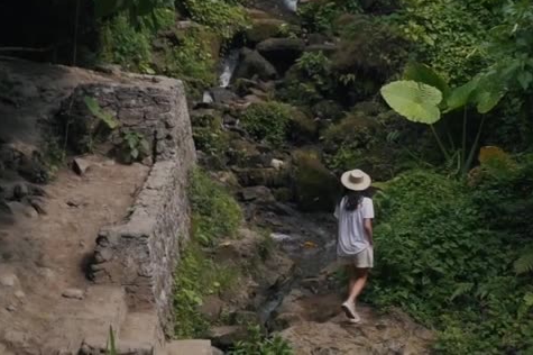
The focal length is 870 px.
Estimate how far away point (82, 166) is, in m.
8.89
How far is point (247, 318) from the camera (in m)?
8.63
